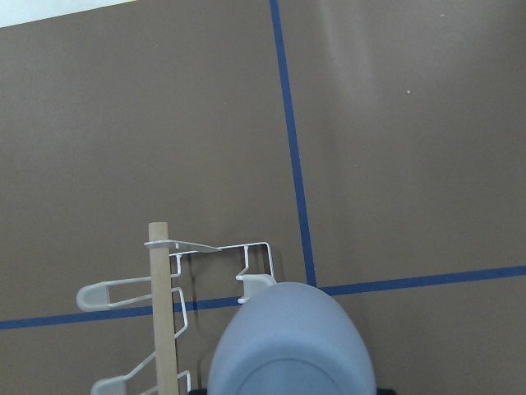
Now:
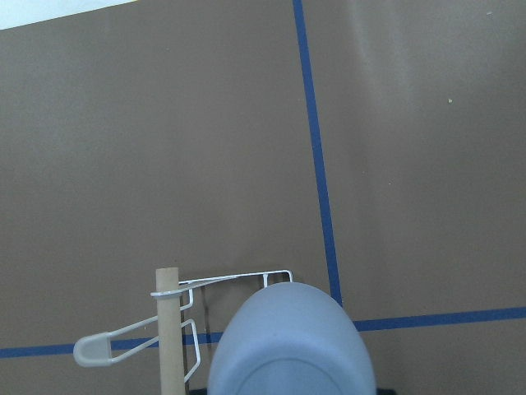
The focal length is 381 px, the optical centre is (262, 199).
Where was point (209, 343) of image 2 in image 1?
[195, 310]
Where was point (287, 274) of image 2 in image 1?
[265, 246]
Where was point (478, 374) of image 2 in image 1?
[433, 330]
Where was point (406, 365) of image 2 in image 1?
[370, 324]
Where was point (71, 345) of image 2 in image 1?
[68, 315]
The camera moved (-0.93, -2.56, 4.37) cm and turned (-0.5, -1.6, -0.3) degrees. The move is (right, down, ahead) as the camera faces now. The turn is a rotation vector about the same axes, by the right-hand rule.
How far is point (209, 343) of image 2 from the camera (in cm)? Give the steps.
Match in image 1: (195, 310)
Lens distortion: small
Corrected for the turn = (195, 310) rotated by (0.5, 1.6, 0.3) degrees = (206, 306)
Parallax in y = 306 − 343 = -37 px
Pixels from centre = 306 − 199 = 107 px
Depth = (focal length × move down − pixels from centre × move ahead) / parallax = (381 × (-2.56) − 107 × 4.37) / (-37) = (-975.36 − 467.59) / (-37) = -1442.95 / (-37) = 39.0 cm
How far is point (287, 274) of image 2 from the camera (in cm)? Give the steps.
Match in image 1: (265, 246)
Lens distortion: small
Corrected for the turn = (265, 246) rotated by (0.5, 1.6, 0.3) degrees = (275, 243)
Parallax in y = 243 − 274 = -31 px
Pixels from centre = 243 − 199 = 44 px
Depth = (focal length × move down − pixels from centre × move ahead) / parallax = (381 × (-2.56) − 44 × 4.37) / (-31) = (-975.36 − 192.28) / (-31) = -1167.64 / (-31) = 37.7 cm
